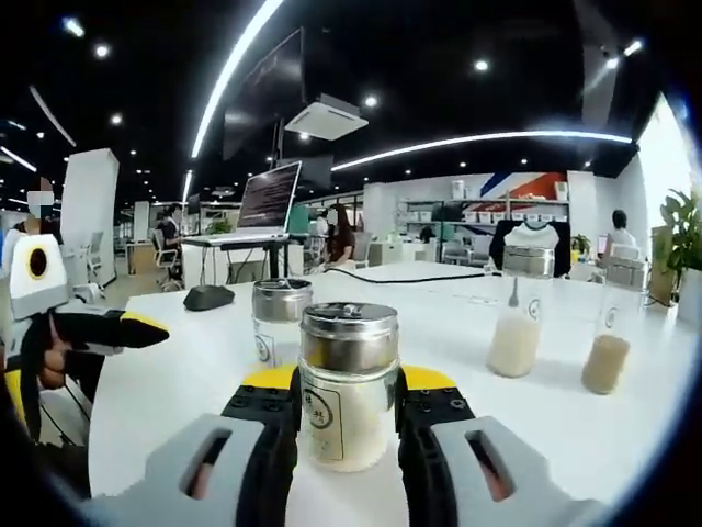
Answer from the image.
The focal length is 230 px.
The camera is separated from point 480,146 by 3.8 m.
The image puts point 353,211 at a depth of 6.0 m.
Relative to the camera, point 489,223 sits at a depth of 4.2 m.
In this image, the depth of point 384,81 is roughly 2.3 m.
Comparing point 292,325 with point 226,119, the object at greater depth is point 226,119.
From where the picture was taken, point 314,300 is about 0.4 m away.
